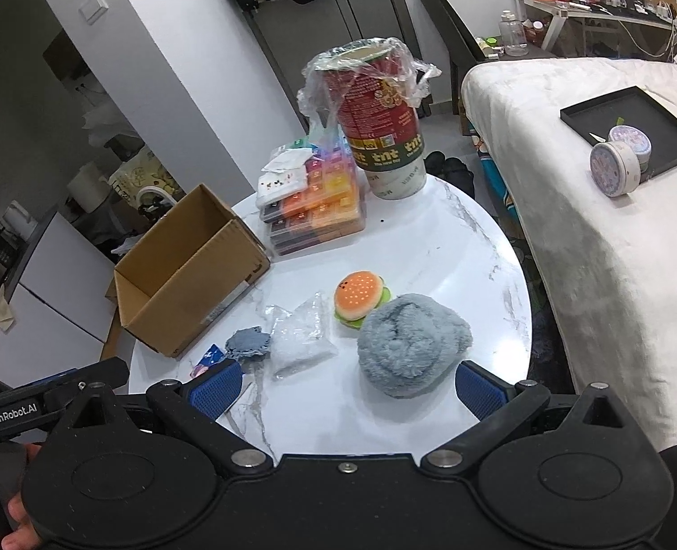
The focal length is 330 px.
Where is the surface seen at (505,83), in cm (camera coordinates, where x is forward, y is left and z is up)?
(95.6, -59.9, 70.3)

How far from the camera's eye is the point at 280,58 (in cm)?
155.2

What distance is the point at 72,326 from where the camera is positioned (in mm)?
1355

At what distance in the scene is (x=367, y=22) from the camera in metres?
1.371

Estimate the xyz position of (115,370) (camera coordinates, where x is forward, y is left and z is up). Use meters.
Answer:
(0.166, 0.138, -0.057)

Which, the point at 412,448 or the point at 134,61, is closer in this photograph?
the point at 412,448

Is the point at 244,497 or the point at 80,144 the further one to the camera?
the point at 80,144

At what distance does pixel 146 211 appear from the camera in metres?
1.121

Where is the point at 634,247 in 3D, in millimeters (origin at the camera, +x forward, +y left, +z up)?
(497, -624, 63)

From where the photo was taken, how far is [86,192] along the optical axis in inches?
59.23

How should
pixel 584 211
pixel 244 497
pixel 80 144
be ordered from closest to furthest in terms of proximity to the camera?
pixel 244 497
pixel 584 211
pixel 80 144

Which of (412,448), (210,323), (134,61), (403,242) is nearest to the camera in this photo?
(412,448)

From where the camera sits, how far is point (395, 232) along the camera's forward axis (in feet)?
1.365

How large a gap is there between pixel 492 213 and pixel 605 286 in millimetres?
758

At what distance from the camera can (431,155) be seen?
4.940ft

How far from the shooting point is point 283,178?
0.457 metres

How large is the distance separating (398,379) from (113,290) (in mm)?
1731

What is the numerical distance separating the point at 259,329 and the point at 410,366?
0.218 meters

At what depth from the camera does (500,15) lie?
1228 mm

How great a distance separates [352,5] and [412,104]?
59.83 inches

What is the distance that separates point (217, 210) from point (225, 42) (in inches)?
42.73

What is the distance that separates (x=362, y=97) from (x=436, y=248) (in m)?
0.194

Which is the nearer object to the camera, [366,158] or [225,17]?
[366,158]
